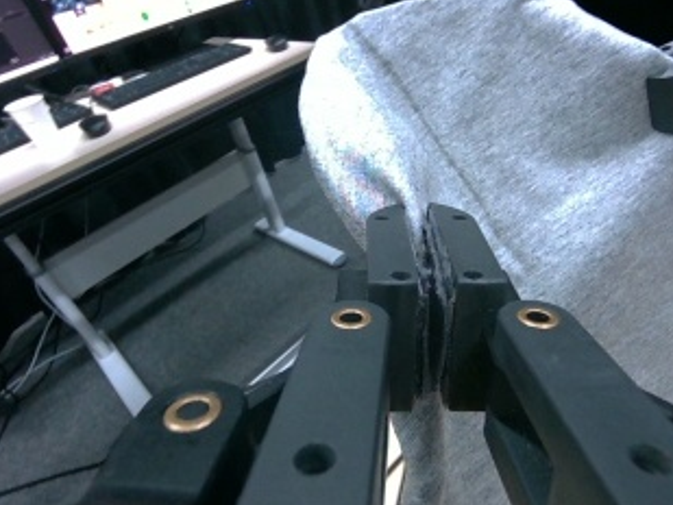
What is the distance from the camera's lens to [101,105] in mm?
1245

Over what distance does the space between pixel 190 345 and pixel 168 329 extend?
5.31 inches

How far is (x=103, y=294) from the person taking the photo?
75.65 inches

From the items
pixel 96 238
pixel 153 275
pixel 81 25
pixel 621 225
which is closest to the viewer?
pixel 621 225

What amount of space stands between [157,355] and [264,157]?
42.98 inches

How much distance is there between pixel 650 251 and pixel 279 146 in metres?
2.258

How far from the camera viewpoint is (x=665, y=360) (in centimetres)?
18.1

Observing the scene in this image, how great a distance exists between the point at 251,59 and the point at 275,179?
1.046m

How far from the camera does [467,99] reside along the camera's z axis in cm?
14.5

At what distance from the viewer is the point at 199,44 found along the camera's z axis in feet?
5.134

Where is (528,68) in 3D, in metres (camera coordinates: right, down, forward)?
(0.061, -0.058, 0.144)

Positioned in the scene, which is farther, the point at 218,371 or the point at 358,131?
the point at 218,371

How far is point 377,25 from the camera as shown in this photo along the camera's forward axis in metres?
0.138

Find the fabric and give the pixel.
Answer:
(530, 131)

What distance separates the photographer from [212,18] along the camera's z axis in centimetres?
169.0

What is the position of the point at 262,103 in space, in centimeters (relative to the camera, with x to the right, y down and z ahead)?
(-17.2, -35.3, 114.2)

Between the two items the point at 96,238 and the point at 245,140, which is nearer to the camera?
the point at 96,238

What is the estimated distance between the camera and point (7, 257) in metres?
1.719
